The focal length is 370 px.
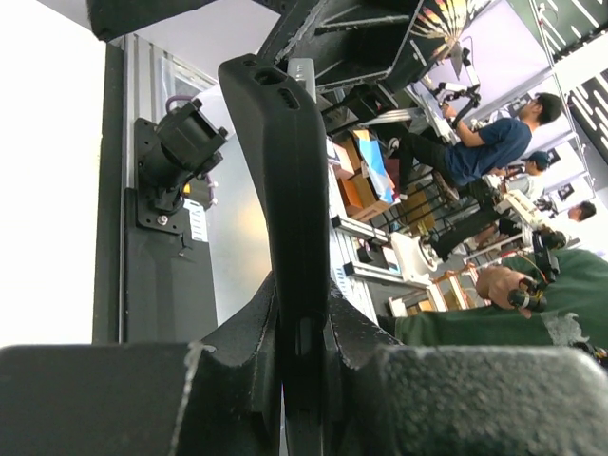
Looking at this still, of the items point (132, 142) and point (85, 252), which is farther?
point (132, 142)

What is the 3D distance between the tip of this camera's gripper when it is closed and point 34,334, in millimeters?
354

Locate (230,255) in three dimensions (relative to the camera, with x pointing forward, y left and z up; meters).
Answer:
(0.618, 0.126, -0.035)

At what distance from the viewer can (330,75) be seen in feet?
0.48

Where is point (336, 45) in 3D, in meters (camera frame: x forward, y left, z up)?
(0.138, -0.011, 0.070)

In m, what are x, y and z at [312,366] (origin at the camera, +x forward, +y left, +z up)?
(0.092, -0.001, -0.033)

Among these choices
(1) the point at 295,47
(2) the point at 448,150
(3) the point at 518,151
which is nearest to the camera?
(1) the point at 295,47

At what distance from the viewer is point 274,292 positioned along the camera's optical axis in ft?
0.37

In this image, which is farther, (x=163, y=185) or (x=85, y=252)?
(x=163, y=185)

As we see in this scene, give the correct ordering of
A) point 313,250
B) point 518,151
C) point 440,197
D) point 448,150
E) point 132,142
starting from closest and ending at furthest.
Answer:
point 313,250, point 132,142, point 518,151, point 448,150, point 440,197

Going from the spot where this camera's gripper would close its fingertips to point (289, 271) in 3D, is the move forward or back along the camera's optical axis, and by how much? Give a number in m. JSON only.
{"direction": "back", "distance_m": 0.066}

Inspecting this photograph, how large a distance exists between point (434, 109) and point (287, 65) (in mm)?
3429

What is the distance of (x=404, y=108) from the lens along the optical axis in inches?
128.63

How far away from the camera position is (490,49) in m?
3.64

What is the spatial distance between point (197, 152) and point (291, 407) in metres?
0.43

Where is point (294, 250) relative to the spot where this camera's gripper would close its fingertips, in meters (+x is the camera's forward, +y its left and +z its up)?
(-0.068, 0.001, 0.014)

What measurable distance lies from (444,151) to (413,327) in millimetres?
2320

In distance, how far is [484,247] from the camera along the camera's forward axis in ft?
13.75

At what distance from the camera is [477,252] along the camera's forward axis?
161.37 inches

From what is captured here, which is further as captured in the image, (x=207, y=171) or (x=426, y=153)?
(x=426, y=153)

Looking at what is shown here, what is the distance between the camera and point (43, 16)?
0.55m

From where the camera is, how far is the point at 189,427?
31mm

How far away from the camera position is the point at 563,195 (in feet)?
14.52

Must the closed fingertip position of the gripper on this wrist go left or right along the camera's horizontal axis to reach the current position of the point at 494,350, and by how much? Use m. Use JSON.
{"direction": "right", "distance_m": 0.019}

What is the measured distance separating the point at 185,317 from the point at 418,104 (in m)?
3.09

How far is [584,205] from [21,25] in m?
5.09
